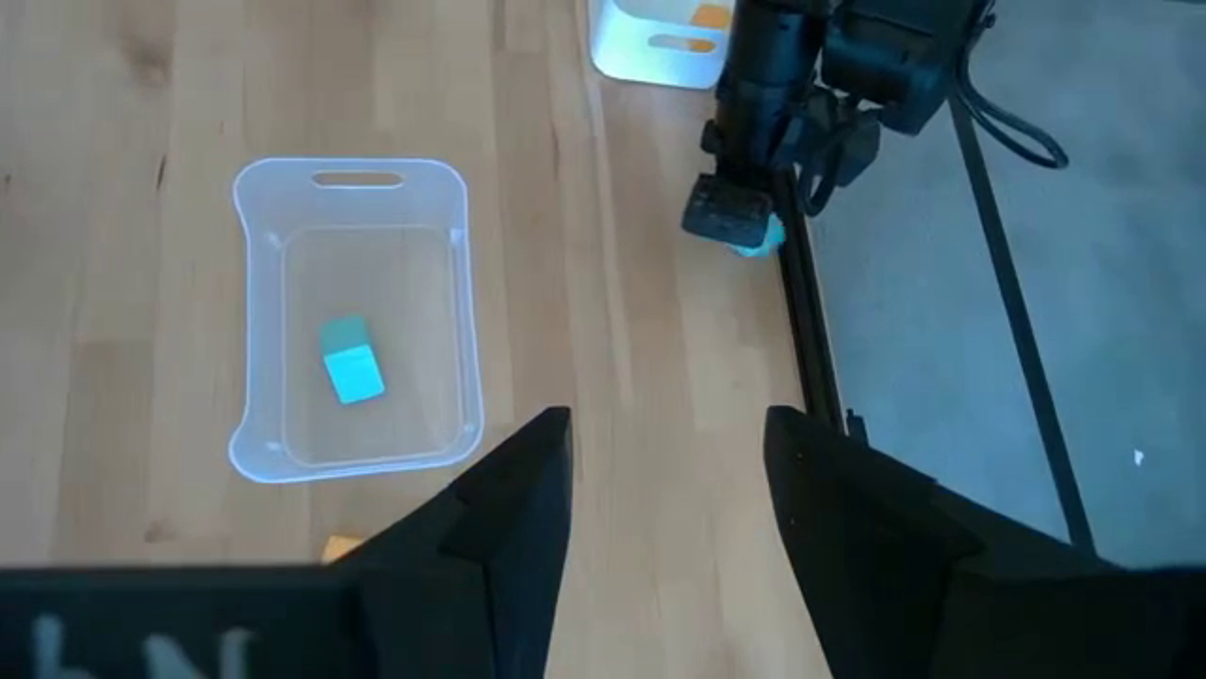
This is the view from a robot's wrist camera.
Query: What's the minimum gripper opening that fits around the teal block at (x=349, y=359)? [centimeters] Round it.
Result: 3 centimeters.
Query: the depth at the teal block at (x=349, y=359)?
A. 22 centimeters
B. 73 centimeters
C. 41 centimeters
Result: C.
